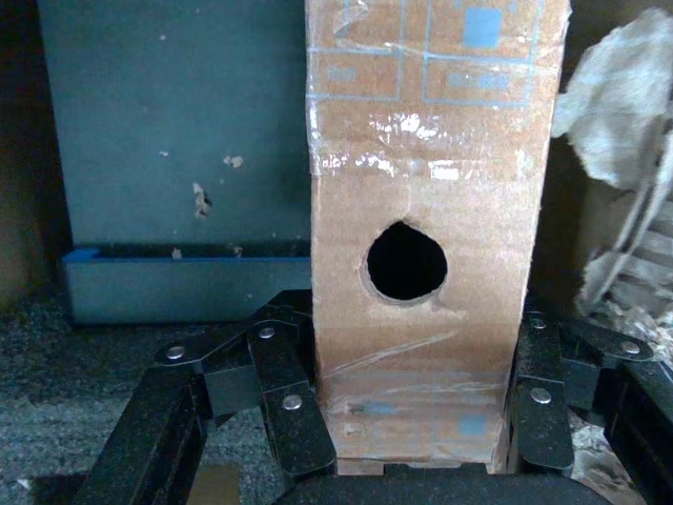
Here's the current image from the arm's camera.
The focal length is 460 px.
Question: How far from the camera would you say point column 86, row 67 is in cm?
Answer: 25.2 cm

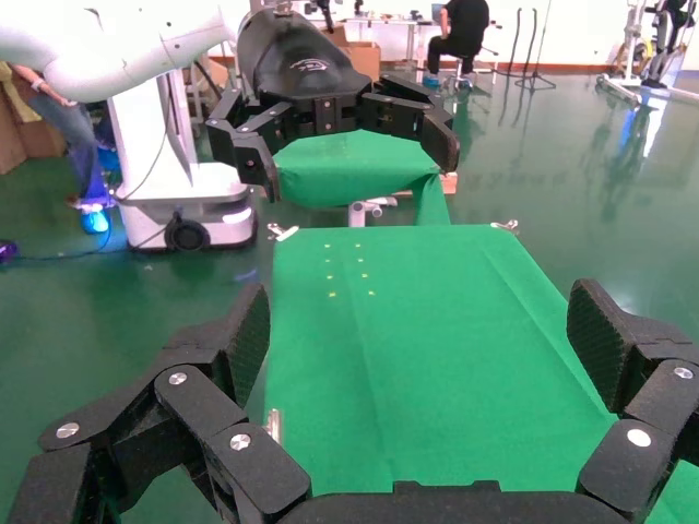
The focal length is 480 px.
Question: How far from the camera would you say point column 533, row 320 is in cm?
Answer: 80.1 cm

